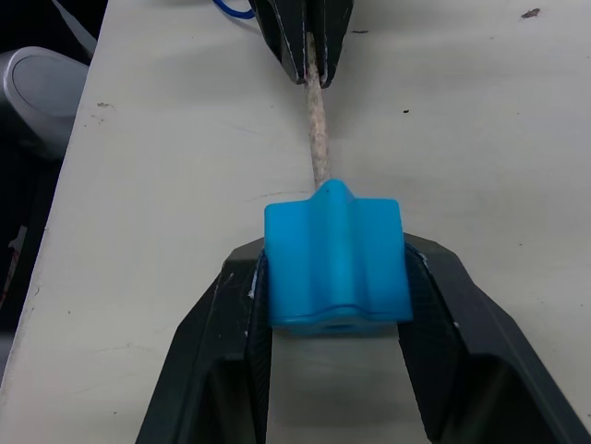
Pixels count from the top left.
The photo places the surface at (x=281, y=285) at a depth of 3.1 in.
The distance from the camera to the surface at (x=445, y=331) is 2.4 in.
As the crow flies, the surface at (x=168, y=53) to the surface at (x=93, y=229) is 2.8 in.
Measured point to point, the surface at (x=116, y=104) and the surface at (x=445, y=331) are 4.9 in apart.
Seen from the camera, the surface at (x=168, y=53) lies at a depth of 5.3 in.
